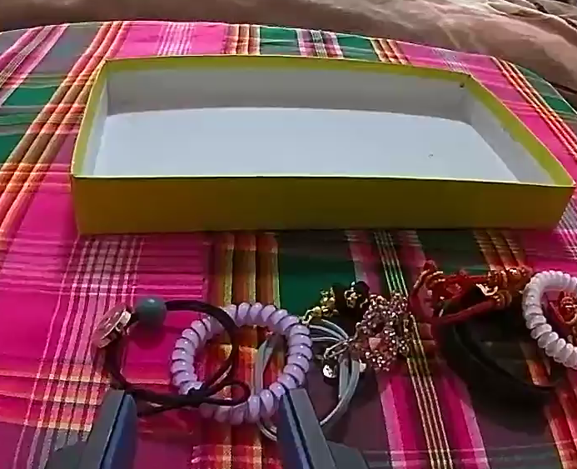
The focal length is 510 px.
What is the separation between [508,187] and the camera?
258mm

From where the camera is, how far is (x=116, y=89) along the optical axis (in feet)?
1.08

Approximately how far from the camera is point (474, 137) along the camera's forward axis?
1.188 feet

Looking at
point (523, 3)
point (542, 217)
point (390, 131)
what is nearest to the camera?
point (542, 217)

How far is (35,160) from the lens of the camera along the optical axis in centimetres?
27.7

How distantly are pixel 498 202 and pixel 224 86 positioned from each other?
19.7 cm

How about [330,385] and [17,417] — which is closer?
[17,417]

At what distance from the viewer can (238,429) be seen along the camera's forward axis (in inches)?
6.64

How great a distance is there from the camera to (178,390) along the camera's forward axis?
6.73 inches

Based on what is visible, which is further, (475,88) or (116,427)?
(475,88)

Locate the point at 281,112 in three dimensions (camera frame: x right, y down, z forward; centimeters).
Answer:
(-0.4, -8.4, 34.6)

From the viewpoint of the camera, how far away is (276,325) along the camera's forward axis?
195mm

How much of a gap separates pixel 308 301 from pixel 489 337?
0.09 metres

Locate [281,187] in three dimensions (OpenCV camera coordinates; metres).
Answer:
(-0.003, -0.021, 0.232)

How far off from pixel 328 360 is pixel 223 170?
0.445 ft

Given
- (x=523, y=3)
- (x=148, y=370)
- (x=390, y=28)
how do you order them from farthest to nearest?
(x=523, y=3) → (x=390, y=28) → (x=148, y=370)

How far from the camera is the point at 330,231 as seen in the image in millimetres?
257

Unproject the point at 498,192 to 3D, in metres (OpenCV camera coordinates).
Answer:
(0.113, -0.024, 0.259)

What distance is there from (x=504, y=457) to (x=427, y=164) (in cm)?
19.5

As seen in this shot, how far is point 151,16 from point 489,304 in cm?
70.6

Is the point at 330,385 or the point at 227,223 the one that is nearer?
the point at 330,385

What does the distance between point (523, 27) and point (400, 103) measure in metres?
0.77

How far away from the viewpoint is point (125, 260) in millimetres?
223
